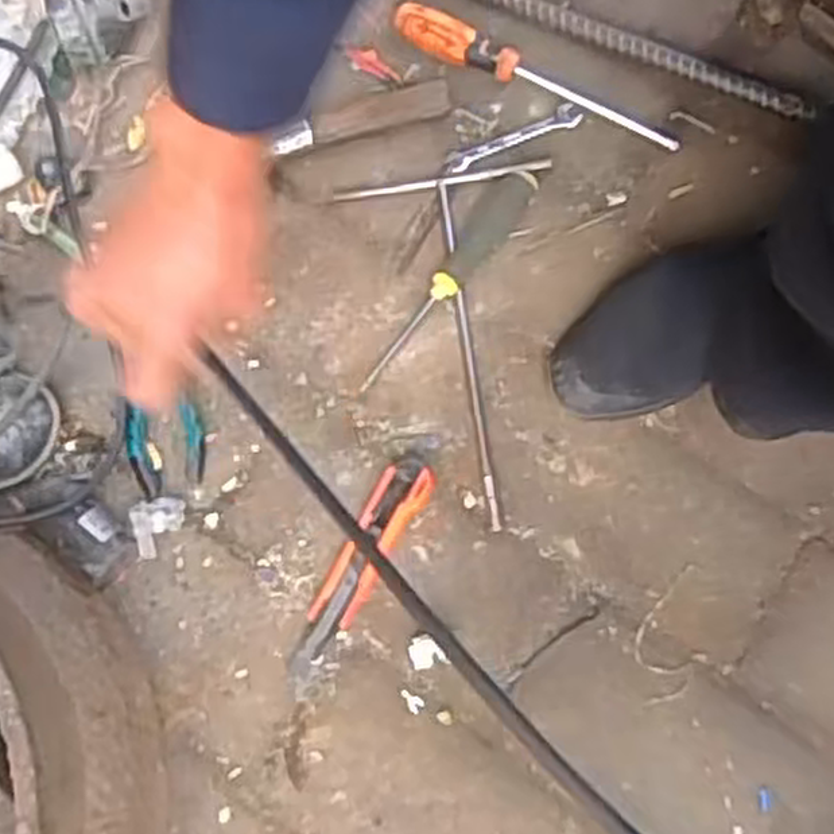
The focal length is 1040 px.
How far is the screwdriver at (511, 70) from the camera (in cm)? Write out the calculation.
Edge pixels: (390, 14), (677, 145)
Real size across the view: about 25.3 cm
Size in pixels = sqrt((677 - 390)^2 + (145 - 14)^2) = 315 px
Distance from the camera = focal length * real size / size in pixels = 1040 * 25.3 / 315 = 83.5 cm
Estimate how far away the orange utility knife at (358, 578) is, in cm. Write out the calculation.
Edge pixels: (423, 455), (295, 682)
Real size across the view: about 18.5 cm
Size in pixels = sqrt((423 - 295)^2 + (682 - 455)^2) = 261 px
Distance from the camera = focal length * real size / size in pixels = 1040 * 18.5 / 261 = 73.7 cm
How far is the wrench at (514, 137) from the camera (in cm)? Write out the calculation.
Edge pixels: (450, 173), (580, 115)
Real size across the view: about 11.5 cm
Size in pixels = sqrt((580 - 450)^2 + (173 - 115)^2) = 142 px
Distance from the camera = focal length * real size / size in pixels = 1040 * 11.5 / 142 = 84.2 cm
